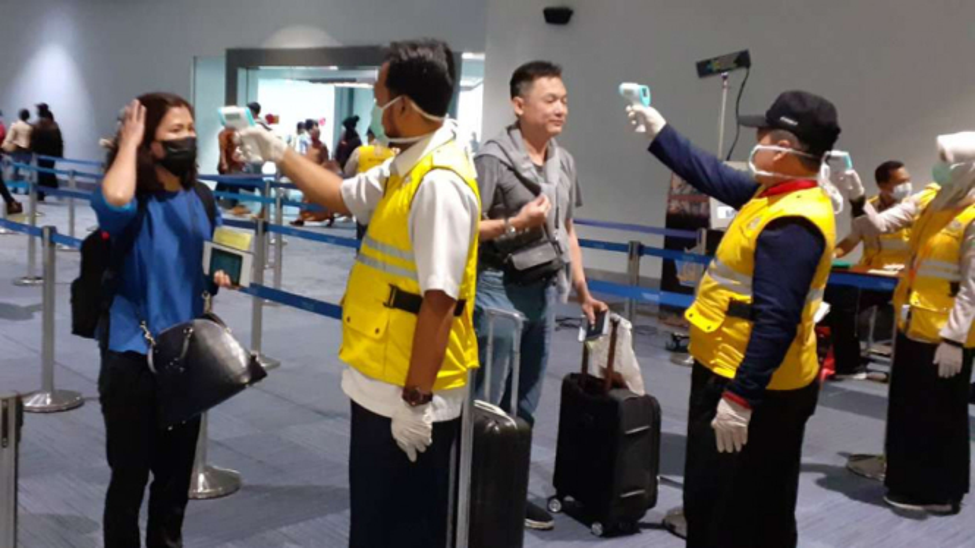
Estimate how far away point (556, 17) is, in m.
10.488
